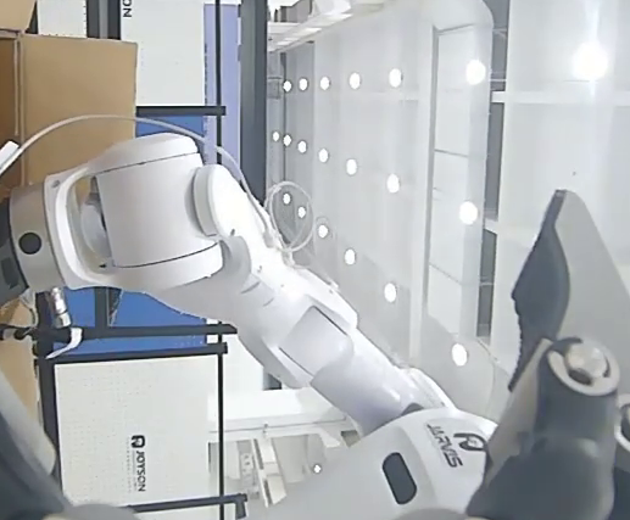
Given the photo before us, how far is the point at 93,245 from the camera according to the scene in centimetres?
38.7

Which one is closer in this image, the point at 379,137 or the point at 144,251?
the point at 144,251

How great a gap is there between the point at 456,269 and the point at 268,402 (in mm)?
2397

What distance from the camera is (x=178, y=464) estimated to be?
372.5cm

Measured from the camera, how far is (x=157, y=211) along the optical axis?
0.375m

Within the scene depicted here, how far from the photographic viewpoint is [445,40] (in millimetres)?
6153

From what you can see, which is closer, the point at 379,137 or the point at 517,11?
the point at 517,11

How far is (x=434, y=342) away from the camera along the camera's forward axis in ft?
21.923

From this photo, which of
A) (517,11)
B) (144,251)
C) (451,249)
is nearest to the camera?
(144,251)

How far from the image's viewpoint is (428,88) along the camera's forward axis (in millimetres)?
6342

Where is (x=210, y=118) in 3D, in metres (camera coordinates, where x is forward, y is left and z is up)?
(3.253, 0.599, 0.804)

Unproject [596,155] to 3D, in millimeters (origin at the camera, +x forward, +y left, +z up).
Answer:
(4891, -2324, 864)

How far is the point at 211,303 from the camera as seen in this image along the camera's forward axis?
0.447 metres

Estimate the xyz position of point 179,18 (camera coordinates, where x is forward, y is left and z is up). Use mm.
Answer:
(3017, 739, 1316)

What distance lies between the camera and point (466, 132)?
20.031ft

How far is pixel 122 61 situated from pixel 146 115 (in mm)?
2792

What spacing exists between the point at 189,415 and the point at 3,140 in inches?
132.90

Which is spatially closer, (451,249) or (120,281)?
(120,281)

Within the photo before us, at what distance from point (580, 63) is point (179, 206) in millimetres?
5357

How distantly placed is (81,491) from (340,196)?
504.1cm

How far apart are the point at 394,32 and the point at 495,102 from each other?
5.576ft

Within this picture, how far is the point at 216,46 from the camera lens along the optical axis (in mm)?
3143

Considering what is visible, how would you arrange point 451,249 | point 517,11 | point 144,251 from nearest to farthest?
point 144,251 < point 517,11 < point 451,249
